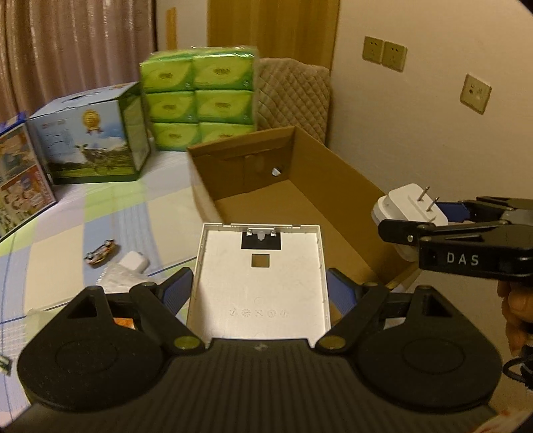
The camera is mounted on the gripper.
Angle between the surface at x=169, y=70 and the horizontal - 89 degrees
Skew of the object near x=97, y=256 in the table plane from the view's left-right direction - 51 degrees
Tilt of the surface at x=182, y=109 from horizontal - 90 degrees
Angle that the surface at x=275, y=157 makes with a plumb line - 1 degree
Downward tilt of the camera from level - 45 degrees
